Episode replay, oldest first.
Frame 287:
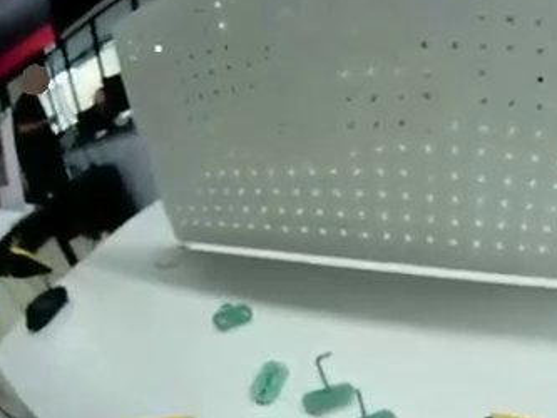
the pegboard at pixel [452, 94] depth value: 27.9 cm
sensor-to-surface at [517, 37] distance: 22.4 cm
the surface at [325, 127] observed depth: 35.7 cm
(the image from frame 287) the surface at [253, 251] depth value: 50.0 cm
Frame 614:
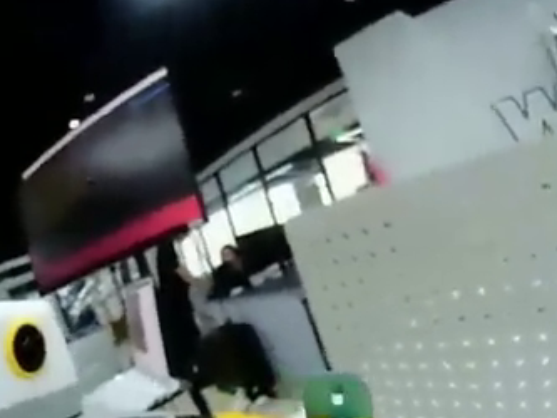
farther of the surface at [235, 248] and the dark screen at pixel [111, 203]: the surface at [235, 248]
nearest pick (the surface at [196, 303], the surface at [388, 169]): the surface at [388, 169]
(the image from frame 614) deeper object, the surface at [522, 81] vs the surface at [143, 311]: the surface at [522, 81]
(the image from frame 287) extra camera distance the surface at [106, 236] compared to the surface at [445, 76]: 234.6 cm
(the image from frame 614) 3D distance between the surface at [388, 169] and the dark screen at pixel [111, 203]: 250.0 cm
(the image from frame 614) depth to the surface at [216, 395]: 270.0 cm
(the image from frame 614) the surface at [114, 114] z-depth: 72.5 cm
